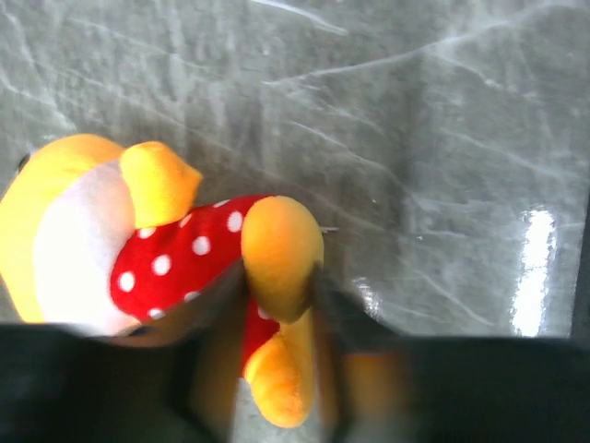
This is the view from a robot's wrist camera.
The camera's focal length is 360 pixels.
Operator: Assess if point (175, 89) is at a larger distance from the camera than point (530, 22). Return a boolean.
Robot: True
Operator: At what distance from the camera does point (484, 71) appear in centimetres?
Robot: 15.4 centimeters
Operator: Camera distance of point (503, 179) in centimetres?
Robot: 15.7 centimeters
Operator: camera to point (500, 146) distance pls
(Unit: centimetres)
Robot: 15.6 centimeters
